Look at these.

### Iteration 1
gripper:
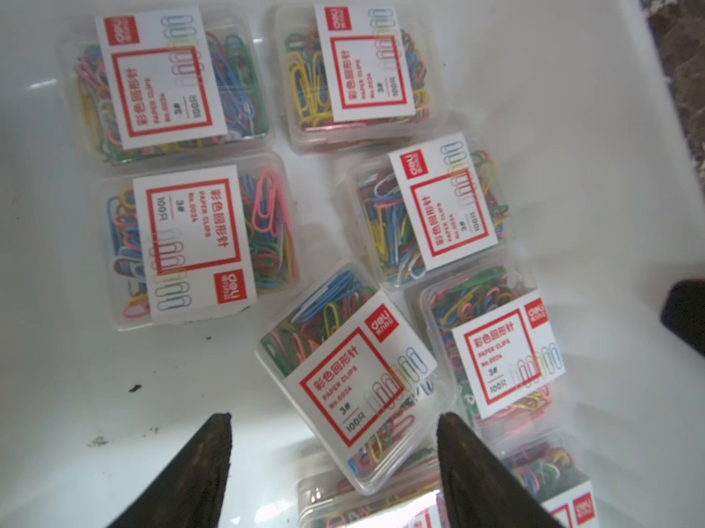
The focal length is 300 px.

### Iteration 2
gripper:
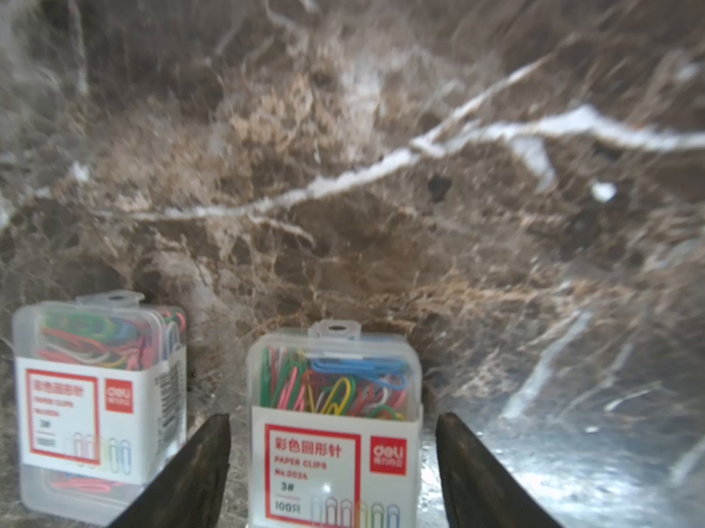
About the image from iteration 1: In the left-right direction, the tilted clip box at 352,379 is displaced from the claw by 0.7 cm to the right.

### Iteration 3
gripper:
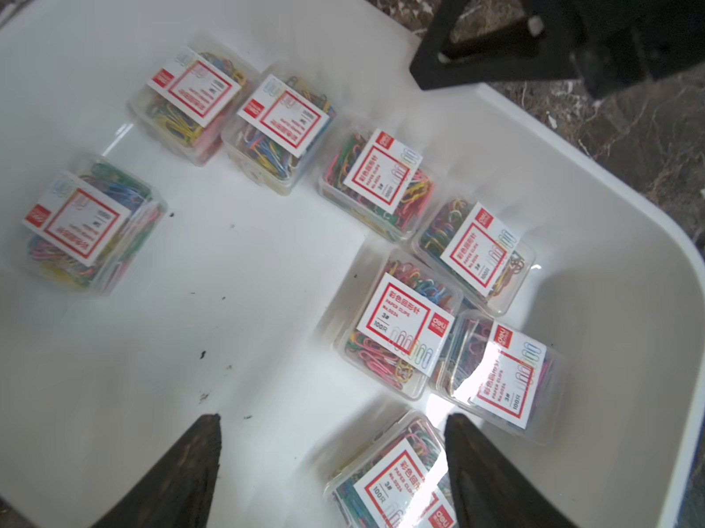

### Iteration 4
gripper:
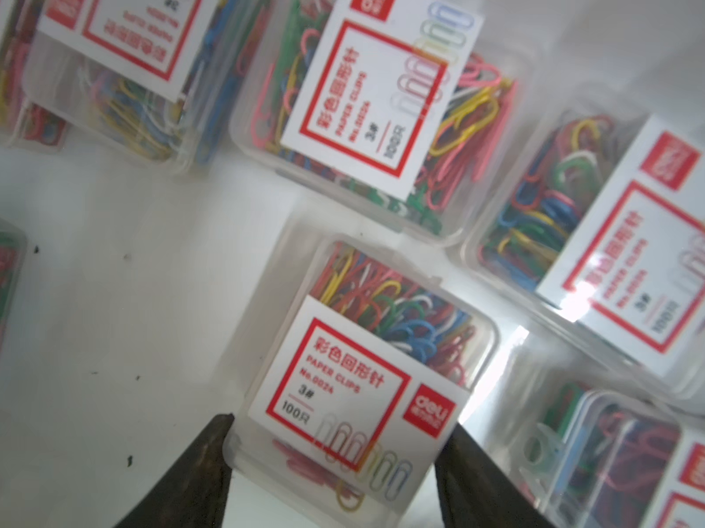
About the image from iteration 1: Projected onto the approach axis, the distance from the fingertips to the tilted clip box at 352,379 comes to 1.4 cm.
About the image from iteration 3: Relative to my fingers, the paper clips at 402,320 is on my right.
